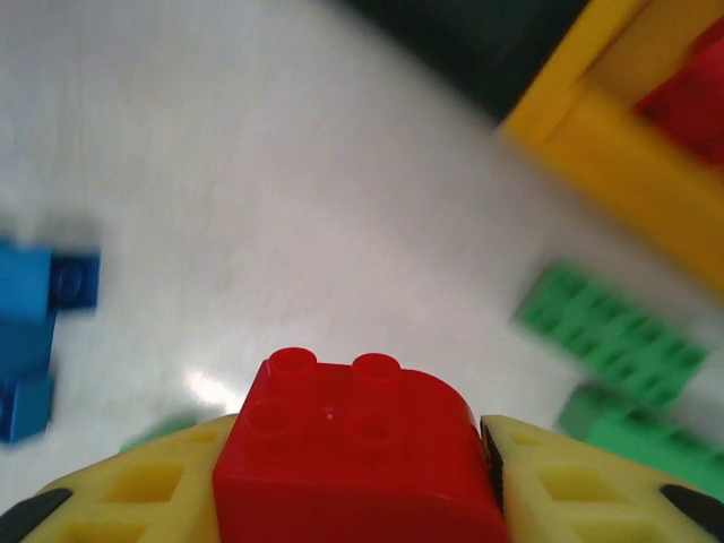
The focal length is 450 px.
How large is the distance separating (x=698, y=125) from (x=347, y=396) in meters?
0.140

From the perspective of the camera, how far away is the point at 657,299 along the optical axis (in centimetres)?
18.4

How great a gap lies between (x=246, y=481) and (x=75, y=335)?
0.209 meters

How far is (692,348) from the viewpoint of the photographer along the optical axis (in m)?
0.164

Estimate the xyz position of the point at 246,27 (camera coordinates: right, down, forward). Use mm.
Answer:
(-53, -118, 212)

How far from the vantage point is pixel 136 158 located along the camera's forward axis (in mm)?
222

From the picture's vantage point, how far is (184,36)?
217 millimetres

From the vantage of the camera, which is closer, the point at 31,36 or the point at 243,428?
the point at 243,428

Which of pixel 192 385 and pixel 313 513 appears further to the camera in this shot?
pixel 192 385

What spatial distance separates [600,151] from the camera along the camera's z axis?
5.86 inches

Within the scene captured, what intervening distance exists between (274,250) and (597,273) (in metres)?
0.144

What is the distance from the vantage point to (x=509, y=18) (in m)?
0.144

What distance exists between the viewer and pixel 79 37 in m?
0.227

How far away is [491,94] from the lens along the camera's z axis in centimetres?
15.8

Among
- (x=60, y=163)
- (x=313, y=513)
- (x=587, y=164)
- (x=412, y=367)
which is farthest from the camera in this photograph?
(x=60, y=163)

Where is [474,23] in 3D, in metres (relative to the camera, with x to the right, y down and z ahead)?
(0.040, -0.085, 0.150)

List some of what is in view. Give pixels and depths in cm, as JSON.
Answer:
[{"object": "orange container", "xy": [617, 136], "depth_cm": 14.4}, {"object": "red lego", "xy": [352, 424], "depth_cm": 7.2}]

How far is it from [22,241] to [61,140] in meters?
0.057
